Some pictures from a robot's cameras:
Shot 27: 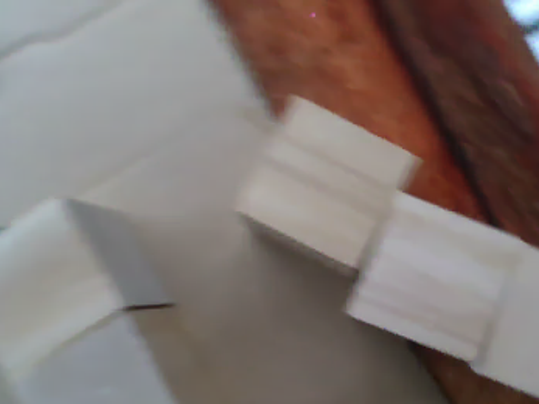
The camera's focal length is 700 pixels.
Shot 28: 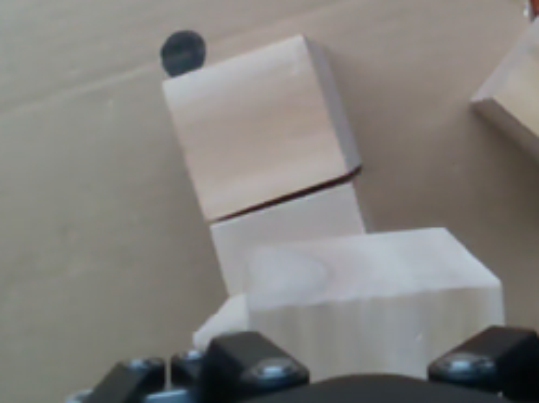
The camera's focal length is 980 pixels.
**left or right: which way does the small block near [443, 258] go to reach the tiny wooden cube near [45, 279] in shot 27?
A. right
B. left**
B

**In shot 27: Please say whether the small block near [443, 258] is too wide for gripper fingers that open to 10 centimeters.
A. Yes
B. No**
B

